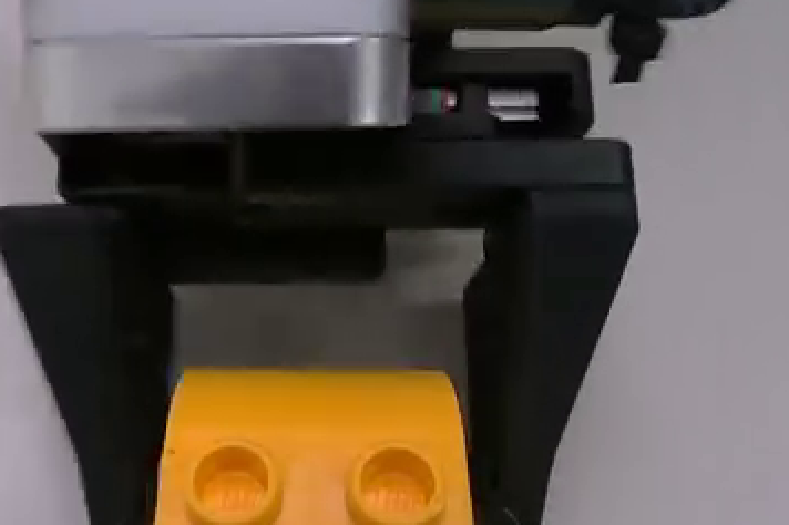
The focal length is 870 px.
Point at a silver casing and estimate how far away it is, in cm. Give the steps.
Location: (253, 14)
Opposite edges: (24, 20), (405, 11)
Size in the image = sqrt((405 - 24)**2 + (20 - 11)**2) = 381 px
Physical size ~ 4.1 cm
Depth = focal length * physical size / size in the image = 870 * 4.1 / 381 = 9.4 cm
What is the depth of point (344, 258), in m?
0.189
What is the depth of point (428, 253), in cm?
22.5
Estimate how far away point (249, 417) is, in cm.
9.4
